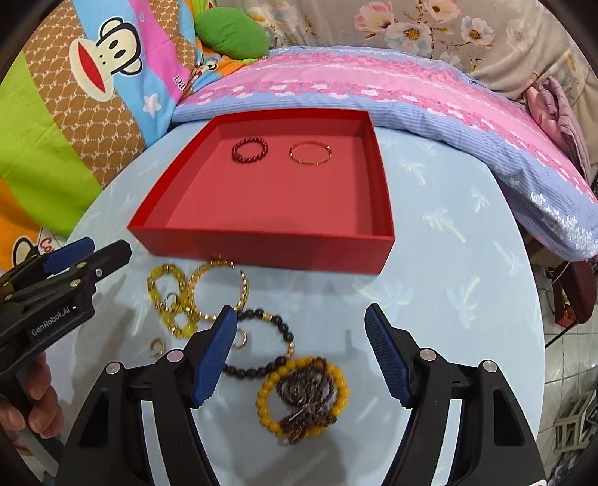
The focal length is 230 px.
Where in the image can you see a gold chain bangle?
[221, 292]

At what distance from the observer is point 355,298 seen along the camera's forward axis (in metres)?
0.179

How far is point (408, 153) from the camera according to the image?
29.1cm

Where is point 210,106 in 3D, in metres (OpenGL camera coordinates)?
(-0.190, 0.306, -0.395)

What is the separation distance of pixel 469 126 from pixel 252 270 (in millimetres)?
450

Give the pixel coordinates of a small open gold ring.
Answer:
[159,345]

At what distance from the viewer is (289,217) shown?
9.13 inches

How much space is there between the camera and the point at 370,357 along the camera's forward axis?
15.2 centimetres

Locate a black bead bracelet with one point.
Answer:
[270, 343]

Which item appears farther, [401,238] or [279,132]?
[279,132]

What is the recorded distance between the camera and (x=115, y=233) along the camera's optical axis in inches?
9.80

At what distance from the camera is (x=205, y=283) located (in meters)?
0.198

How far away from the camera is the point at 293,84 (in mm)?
421

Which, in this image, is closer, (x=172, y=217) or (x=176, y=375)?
(x=176, y=375)

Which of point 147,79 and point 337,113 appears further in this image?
point 147,79

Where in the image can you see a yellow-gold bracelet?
[168, 299]

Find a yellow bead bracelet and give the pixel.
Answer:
(341, 395)

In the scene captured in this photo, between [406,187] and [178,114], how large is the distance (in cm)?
50.3

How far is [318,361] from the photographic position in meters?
0.150

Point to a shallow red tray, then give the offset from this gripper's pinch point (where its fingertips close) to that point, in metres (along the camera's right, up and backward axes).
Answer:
[261,245], offset (-0.030, 0.041, -0.042)

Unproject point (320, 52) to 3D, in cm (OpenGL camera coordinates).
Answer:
(8.4, 80.6, -68.1)

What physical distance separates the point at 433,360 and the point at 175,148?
47.2 centimetres
